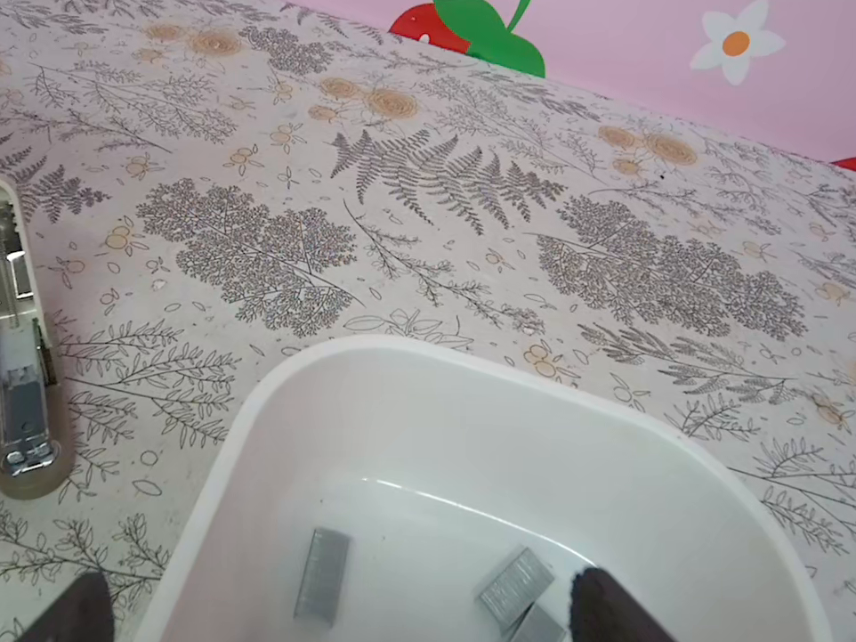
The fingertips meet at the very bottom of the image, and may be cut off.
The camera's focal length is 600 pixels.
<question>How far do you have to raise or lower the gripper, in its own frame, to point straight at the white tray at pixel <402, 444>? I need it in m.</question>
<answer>down: 0.066</answer>
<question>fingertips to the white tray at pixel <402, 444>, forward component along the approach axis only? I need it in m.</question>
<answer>0.105</answer>
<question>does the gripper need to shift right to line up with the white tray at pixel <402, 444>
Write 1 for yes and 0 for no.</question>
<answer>1</answer>
